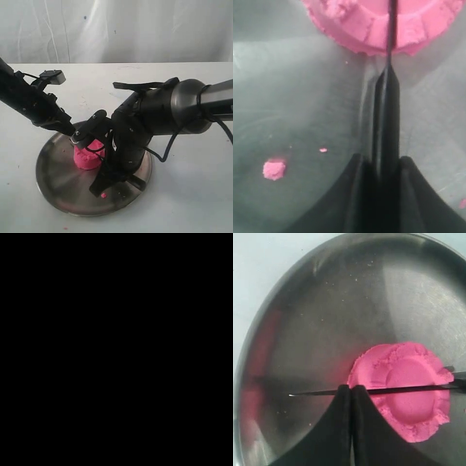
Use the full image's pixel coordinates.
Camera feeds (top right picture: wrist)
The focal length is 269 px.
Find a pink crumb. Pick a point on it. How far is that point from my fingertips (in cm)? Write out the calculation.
Where the fingertips would meet: at (383, 191), depth ~ 12.0 cm
Pink crumb: at (274, 169), depth ~ 12.8 cm
Forward = object depth - fingertip depth = 12.8 - 12.0 = 0.8 cm
Right of the fingertips ~ -5.1 cm
Down from the fingertips ~ -0.8 cm
Total distance = sqrt(forward**2 + right**2 + down**2) = sqrt(0.8**2 + (-5.1)**2 + (-0.8)**2) = 5.2 cm
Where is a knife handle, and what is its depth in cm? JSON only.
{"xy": [386, 120], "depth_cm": 10.8}
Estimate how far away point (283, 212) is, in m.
0.131
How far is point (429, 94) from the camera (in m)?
0.135
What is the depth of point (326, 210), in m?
0.082
